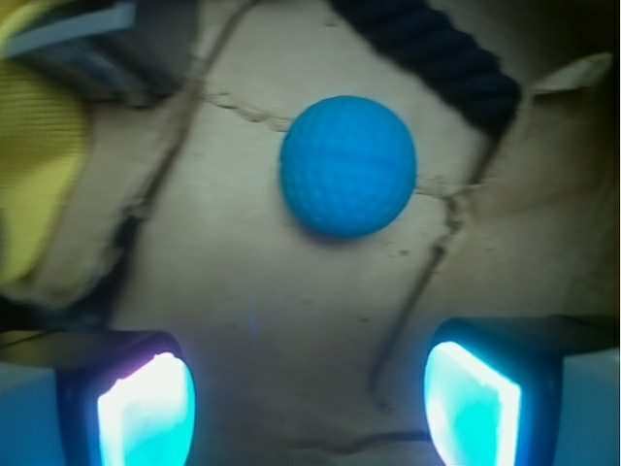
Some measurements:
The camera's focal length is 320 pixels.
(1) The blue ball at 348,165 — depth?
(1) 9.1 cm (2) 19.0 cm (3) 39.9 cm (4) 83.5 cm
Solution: (1) 9.1 cm
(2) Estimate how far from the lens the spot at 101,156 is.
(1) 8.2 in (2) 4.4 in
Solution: (2) 4.4 in
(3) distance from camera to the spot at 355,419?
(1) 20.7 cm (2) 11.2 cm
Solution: (2) 11.2 cm
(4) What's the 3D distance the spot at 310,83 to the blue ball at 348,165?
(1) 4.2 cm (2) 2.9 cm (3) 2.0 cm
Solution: (1) 4.2 cm
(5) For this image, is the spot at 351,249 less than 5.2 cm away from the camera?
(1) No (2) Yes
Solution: (1) No
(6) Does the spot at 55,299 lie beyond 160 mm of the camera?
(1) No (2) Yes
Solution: (1) No
